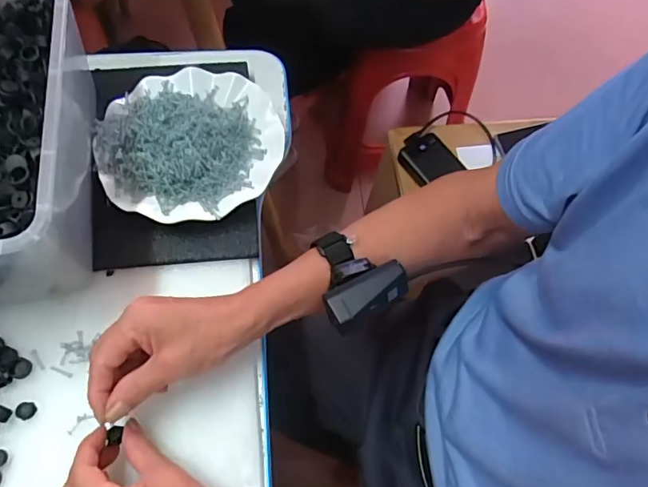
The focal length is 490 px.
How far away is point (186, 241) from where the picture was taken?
1.532ft

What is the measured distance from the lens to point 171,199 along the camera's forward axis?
1.524 ft

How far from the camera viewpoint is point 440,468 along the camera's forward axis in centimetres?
40.4

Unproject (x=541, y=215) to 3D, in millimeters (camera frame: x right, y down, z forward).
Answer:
(157, -20, 352)

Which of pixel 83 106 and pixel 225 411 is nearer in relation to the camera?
pixel 225 411

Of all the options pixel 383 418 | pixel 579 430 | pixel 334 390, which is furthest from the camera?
pixel 334 390

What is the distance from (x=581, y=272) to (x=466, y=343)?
0.472 ft

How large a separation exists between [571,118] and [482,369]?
19.5cm

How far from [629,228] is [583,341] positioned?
0.07 m

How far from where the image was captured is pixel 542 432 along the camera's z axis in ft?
0.97

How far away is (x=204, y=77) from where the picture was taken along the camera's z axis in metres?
0.53

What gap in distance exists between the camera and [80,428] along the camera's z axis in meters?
0.40

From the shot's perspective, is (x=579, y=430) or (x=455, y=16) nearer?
(x=579, y=430)

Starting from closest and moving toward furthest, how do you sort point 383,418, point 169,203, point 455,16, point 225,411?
1. point 225,411
2. point 169,203
3. point 383,418
4. point 455,16

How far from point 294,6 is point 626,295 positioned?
2.478ft

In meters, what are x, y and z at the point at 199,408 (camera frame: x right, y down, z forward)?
(-0.106, 0.140, 0.412)

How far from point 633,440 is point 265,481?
0.27 metres

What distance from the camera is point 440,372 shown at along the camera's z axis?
1.429 feet

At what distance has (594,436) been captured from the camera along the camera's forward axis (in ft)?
0.84

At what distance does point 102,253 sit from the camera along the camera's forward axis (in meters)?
0.46

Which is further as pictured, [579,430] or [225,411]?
[225,411]

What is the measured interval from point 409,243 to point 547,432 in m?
0.18

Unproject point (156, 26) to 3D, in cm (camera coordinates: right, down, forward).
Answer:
(-42.9, -55.6, 123.8)
